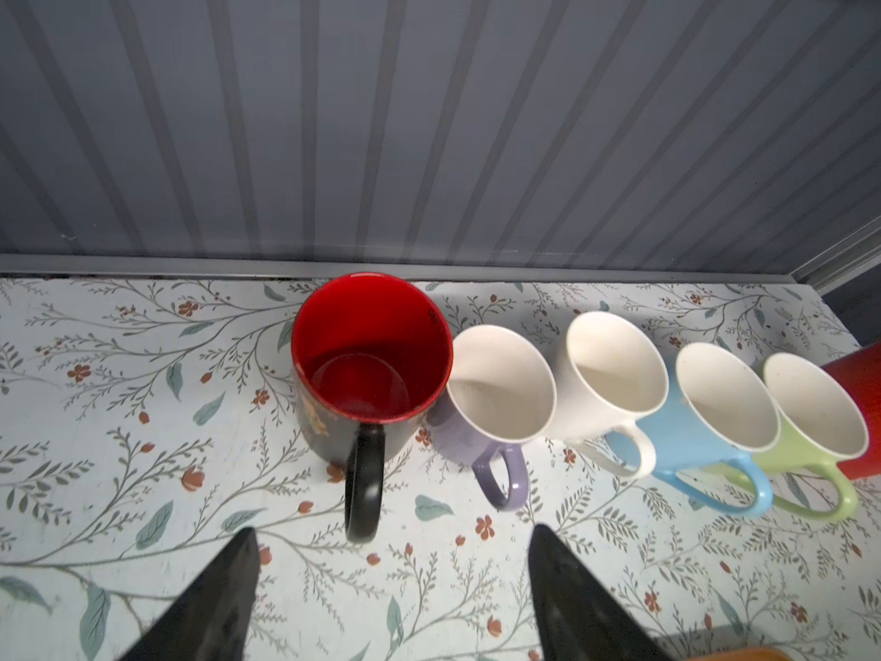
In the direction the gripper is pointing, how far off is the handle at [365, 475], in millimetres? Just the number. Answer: 90
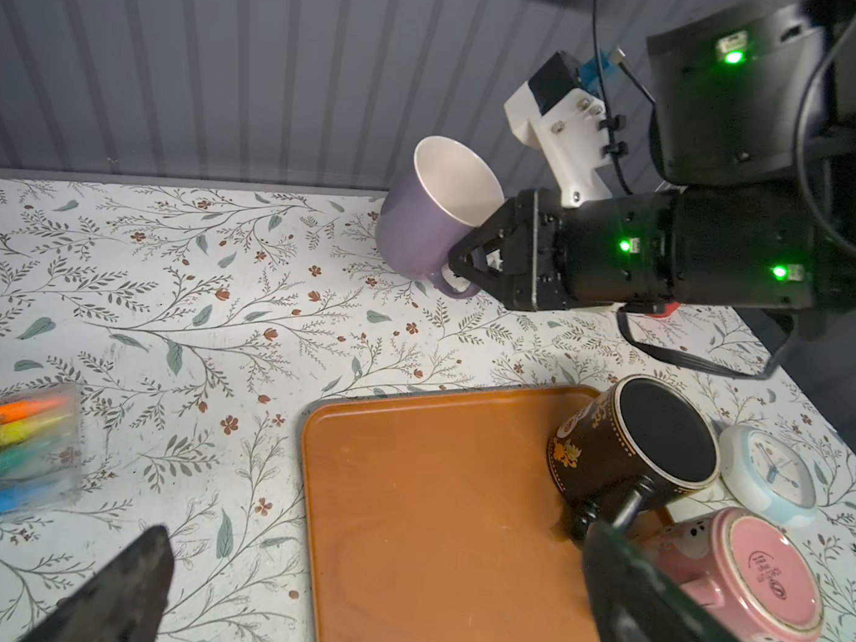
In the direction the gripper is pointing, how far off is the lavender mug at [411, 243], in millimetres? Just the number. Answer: 263
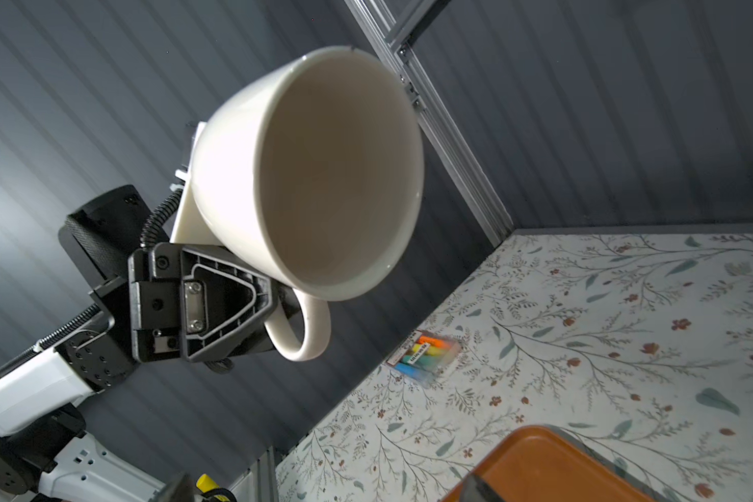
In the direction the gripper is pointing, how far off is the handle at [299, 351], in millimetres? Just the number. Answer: 66
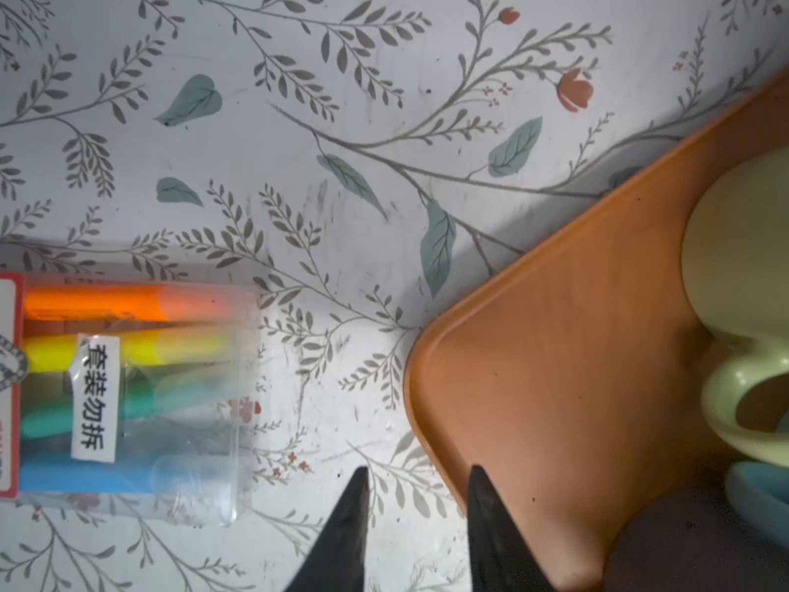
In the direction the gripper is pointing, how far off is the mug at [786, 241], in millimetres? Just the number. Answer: 46
